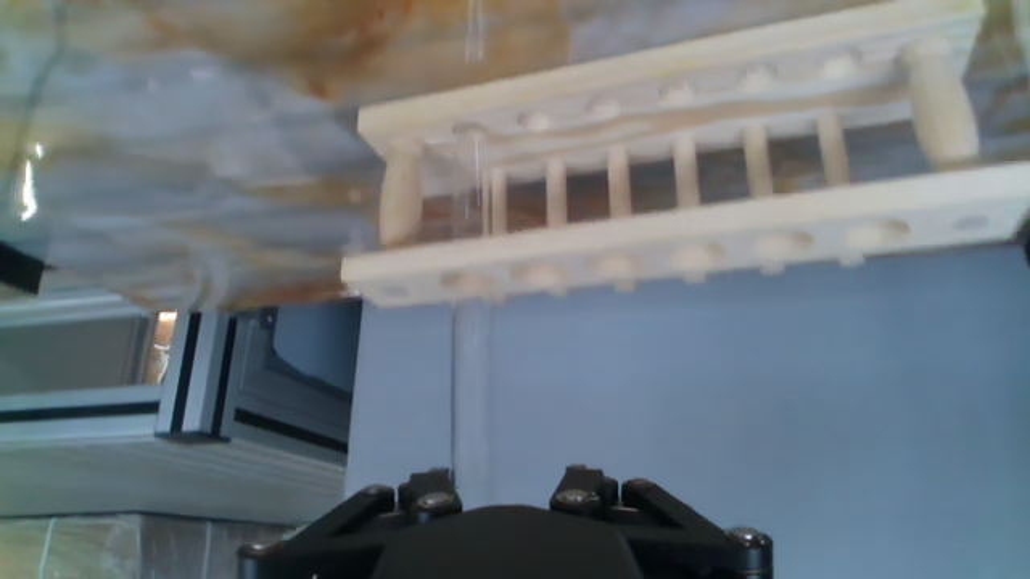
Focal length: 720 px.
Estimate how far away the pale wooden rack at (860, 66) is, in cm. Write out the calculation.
Real size ≈ 22.3 cm
Edge pixels: (380, 216), (972, 116)
Apparent size = √((972 - 380)² + (216 - 116)²) = 600 px
Distance = focal length · real size / apparent size = 720 · 22.3 / 600 = 26.8 cm
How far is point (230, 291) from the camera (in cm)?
53.4
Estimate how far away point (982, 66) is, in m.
0.296
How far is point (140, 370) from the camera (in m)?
0.658
